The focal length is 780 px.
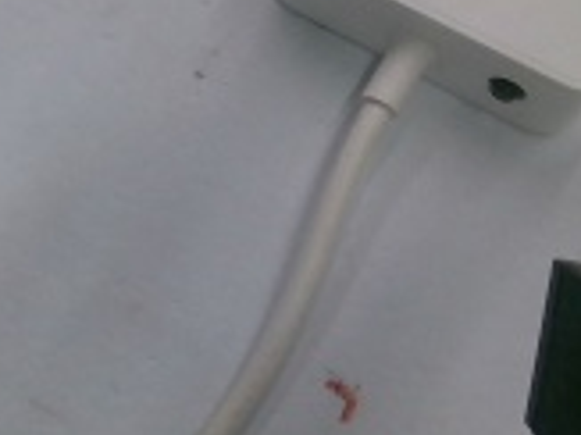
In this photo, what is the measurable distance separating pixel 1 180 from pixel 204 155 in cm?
5.6

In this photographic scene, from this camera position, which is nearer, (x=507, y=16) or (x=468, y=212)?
(x=507, y=16)

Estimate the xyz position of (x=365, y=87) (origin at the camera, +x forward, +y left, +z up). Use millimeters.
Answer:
(196, -17, 31)

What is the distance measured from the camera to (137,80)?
211 mm

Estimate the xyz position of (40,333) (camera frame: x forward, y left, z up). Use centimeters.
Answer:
(19.6, 6.6, -3.0)

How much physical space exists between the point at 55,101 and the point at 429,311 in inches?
4.49

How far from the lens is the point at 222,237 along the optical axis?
0.20 meters

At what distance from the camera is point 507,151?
0.680 ft

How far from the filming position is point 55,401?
0.632 feet

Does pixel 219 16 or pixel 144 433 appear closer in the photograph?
pixel 144 433

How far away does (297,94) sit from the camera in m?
0.21

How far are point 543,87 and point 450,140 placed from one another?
0.094 feet

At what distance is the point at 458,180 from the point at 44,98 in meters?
0.11

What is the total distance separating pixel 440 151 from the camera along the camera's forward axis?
20.7 centimetres

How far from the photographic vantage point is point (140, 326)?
0.20 metres

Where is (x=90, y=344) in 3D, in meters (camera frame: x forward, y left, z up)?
(0.196, 0.052, -0.033)

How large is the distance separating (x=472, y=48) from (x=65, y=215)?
10.8 centimetres

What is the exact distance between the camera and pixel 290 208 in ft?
0.67

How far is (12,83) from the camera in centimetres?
21.1

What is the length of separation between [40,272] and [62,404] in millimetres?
36
